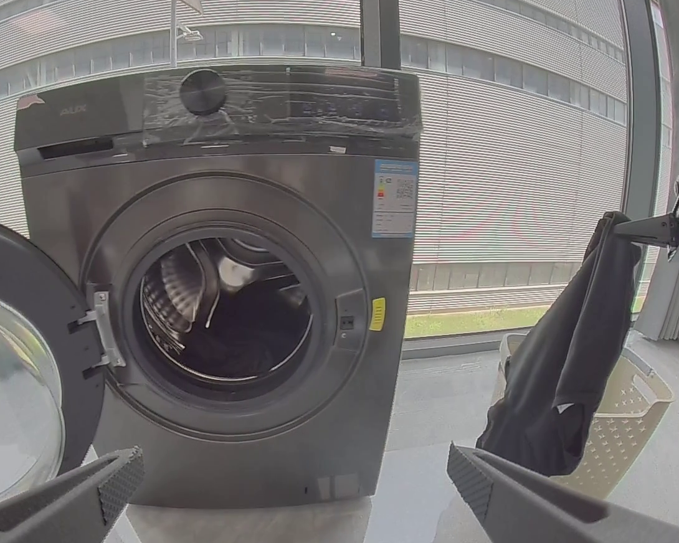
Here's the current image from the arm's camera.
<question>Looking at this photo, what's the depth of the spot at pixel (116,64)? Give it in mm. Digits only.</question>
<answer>805</answer>
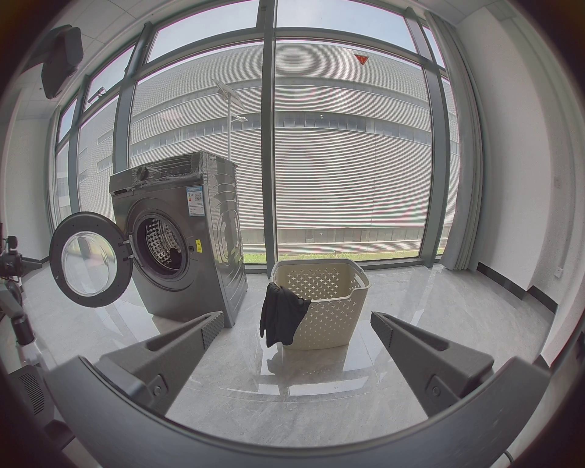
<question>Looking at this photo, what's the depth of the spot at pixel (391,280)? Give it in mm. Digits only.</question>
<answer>1107</answer>
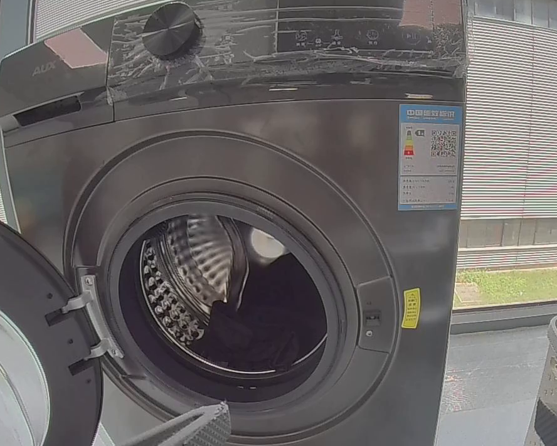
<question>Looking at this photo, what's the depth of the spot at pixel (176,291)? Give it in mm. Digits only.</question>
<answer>576</answer>
